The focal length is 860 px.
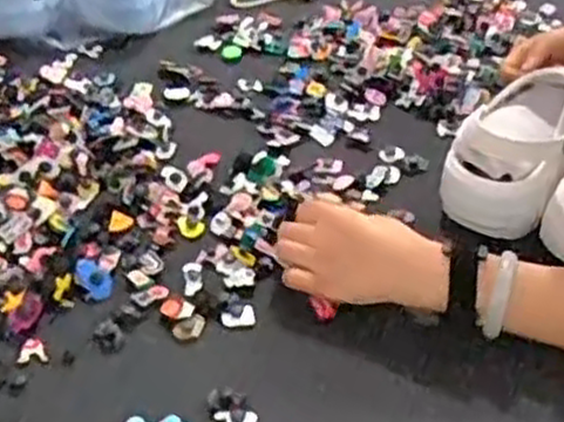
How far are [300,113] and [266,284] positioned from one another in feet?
0.829

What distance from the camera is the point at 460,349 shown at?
2.218 ft

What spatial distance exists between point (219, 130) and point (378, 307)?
298 millimetres

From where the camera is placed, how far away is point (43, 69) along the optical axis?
3.170 ft

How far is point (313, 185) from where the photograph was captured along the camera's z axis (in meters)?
0.820

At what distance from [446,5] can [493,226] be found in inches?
17.37

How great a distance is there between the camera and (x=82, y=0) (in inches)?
39.17

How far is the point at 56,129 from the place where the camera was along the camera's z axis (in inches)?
34.01

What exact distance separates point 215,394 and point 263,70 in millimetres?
450

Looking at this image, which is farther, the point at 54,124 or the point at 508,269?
the point at 54,124

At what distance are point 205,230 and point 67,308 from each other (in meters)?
0.144

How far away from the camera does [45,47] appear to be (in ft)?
3.302

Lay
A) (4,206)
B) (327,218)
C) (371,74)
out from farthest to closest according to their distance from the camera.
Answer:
(371,74) > (4,206) > (327,218)

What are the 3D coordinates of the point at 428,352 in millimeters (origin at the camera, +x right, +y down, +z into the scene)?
(115, 110, 678)

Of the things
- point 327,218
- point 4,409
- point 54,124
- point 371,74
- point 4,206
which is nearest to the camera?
point 4,409

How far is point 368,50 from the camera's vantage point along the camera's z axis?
0.995 metres

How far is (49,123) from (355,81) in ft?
1.096

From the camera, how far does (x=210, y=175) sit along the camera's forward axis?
2.734 feet

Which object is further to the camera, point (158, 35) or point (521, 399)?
point (158, 35)

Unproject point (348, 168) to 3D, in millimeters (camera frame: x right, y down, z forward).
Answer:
(67, -43, 852)

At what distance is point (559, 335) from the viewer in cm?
67.4

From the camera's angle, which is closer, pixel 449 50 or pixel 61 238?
pixel 61 238

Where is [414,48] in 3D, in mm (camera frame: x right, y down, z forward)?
(158, -193, 1009)
